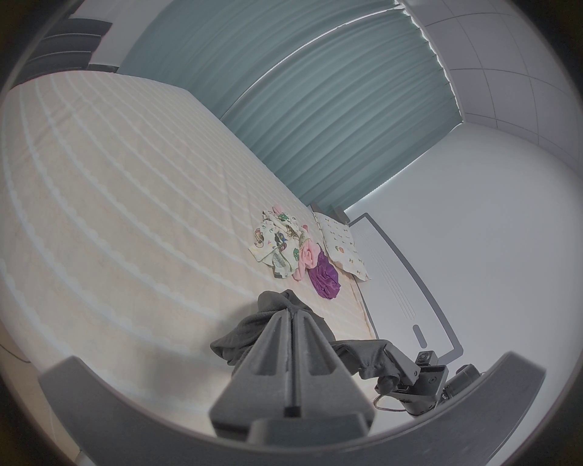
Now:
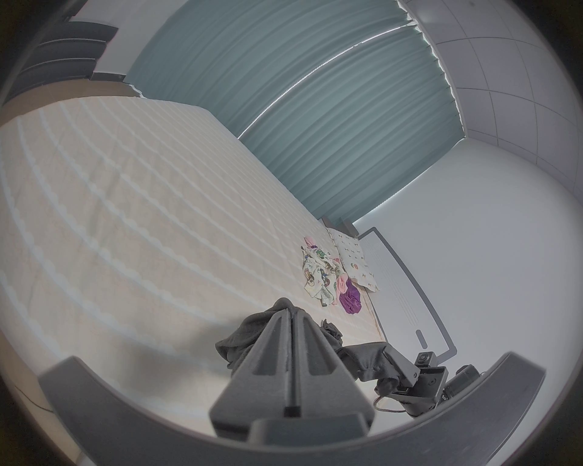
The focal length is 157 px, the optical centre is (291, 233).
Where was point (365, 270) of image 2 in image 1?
[353, 255]
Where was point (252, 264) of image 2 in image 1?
[168, 198]
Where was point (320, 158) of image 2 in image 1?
[306, 138]
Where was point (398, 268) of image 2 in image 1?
[392, 255]
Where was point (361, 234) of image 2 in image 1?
[352, 220]
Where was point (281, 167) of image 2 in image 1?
[266, 149]
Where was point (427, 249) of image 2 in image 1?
[425, 233]
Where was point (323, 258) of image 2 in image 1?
[285, 220]
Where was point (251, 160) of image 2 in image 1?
[226, 133]
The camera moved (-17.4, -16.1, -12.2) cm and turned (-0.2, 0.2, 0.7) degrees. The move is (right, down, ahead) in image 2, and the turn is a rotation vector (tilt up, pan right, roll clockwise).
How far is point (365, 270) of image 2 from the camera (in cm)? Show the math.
In image 1: (353, 255)
Lens distortion: too large to triangulate
Estimated depth ≈ 130.6 cm
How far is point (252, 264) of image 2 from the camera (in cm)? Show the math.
In image 1: (168, 198)
Lens distortion: too large to triangulate
Estimated depth ≈ 41.8 cm
